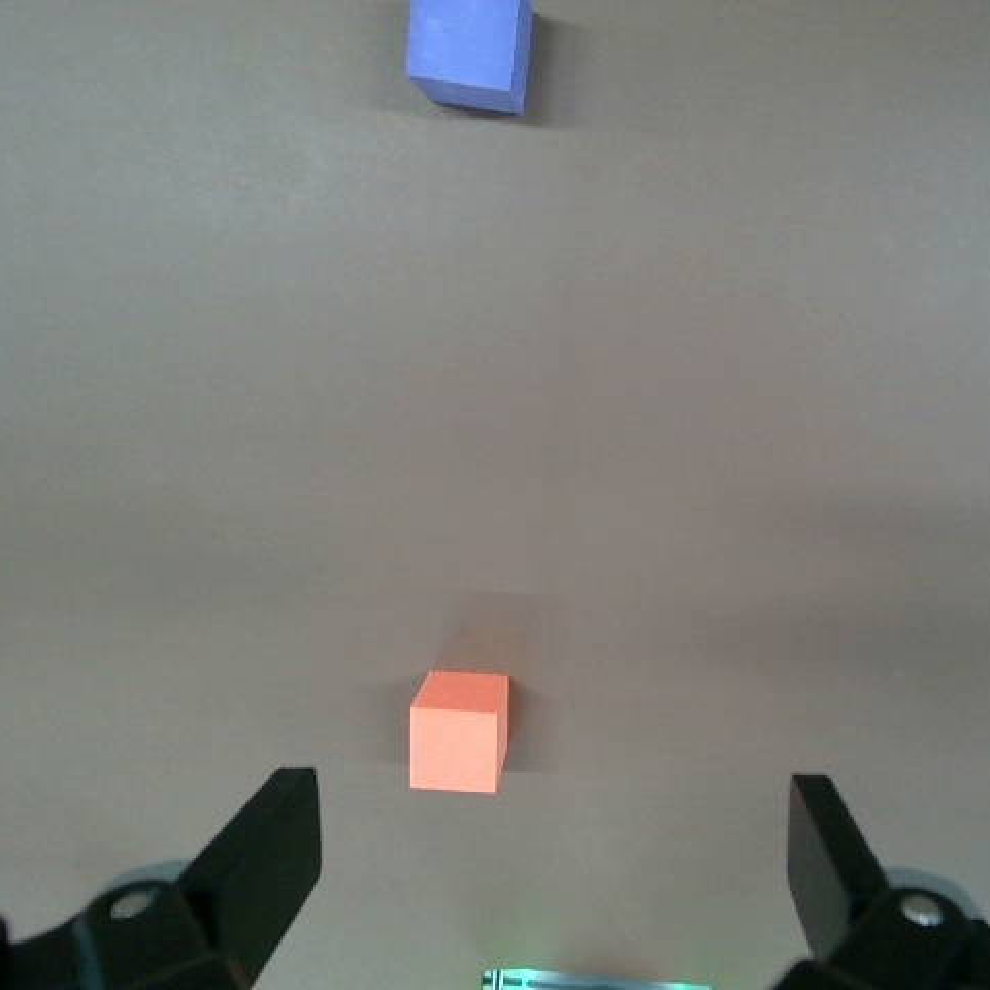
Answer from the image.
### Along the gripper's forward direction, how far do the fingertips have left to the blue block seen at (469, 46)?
~31.0cm.

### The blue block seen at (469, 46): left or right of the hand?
Left.

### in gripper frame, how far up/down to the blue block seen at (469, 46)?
Up 27.6cm.

